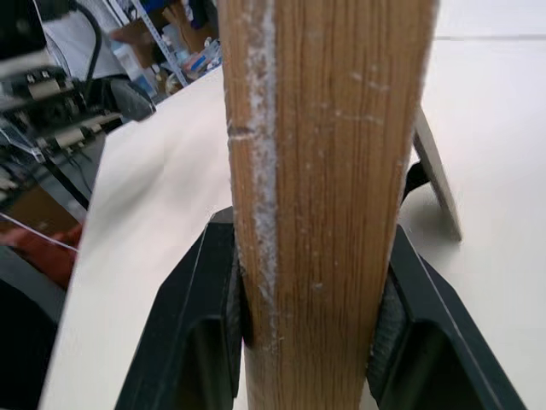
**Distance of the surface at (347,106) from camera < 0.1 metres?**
Yes

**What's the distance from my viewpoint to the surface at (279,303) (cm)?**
6.1 centimetres, roughly.

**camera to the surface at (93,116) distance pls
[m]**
Roughly 0.236 metres.

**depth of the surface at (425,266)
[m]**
The surface at (425,266) sits about 0.068 metres away.

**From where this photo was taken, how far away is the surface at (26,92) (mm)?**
It's 219 millimetres away.

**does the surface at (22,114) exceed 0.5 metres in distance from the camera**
No

